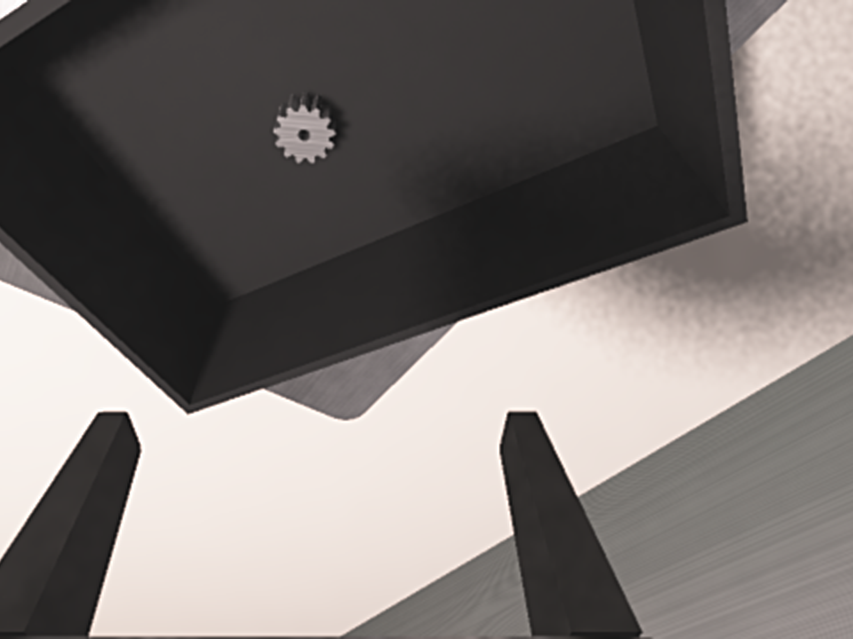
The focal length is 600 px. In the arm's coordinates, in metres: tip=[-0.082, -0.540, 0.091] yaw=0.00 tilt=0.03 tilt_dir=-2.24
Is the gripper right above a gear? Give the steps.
Gear: pixel (304, 126)
Going straight down, the gripper lands at: (348, 95)
Offset right in the image ≈ -0.019 m
Offset up in the image ≈ -0.008 m
Image right, in the arm's axes = (cos(yaw), sin(yaw)) = (cos(0.00), sin(0.00)) = (1.000, 0.000)
Image up, in the arm's axes = (-sin(yaw), cos(yaw)) = (0.000, 1.000)
Move = offset right × image right + offset up × image up = -0.019 × (1.000, 0.000) + (-0.008) × (0.000, 1.000) = (-0.019, -0.008) m
New position = tip + move = (-0.082, -0.540) + (-0.019, -0.008) = (-0.101, -0.548) m
Length of the move = √((-0.019)² + (-0.008)²) = 0.021 m
Lined up (within 0.02 m)? 0.021 ≥ 0.02, so no
